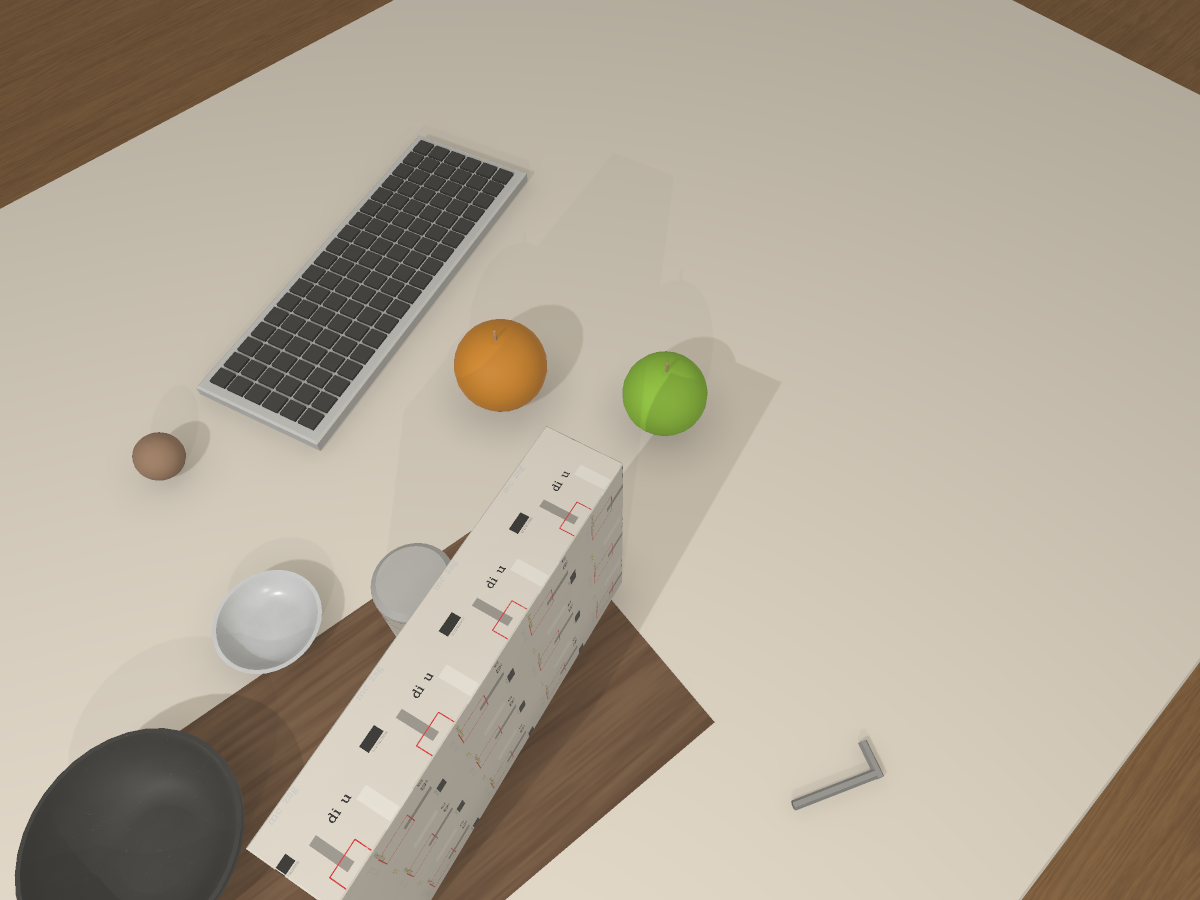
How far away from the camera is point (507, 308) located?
83.6 centimetres

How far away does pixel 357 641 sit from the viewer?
67.5 centimetres

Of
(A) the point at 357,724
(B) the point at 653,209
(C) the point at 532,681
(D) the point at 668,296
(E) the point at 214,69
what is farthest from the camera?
(E) the point at 214,69

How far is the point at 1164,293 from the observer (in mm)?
831

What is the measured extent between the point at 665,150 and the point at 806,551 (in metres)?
0.468

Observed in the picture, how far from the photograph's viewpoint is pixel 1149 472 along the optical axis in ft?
2.416

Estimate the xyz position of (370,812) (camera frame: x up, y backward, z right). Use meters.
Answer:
(-0.177, -0.436, -0.112)

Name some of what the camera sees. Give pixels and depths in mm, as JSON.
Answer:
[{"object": "box", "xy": [457, 687], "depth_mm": 466}]

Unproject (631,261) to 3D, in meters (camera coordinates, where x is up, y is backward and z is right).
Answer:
(0.182, -0.862, 0.030)

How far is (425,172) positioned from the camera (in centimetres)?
90.5

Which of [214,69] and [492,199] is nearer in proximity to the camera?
[492,199]

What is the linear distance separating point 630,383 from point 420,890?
0.394 m

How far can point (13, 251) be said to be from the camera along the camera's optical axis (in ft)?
2.896

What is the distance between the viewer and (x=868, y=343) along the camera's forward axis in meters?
0.808

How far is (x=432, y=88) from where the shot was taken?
0.996m

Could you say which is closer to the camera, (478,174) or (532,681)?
(532,681)

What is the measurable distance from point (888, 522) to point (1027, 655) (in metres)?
0.138

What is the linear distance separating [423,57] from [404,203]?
24.8 centimetres
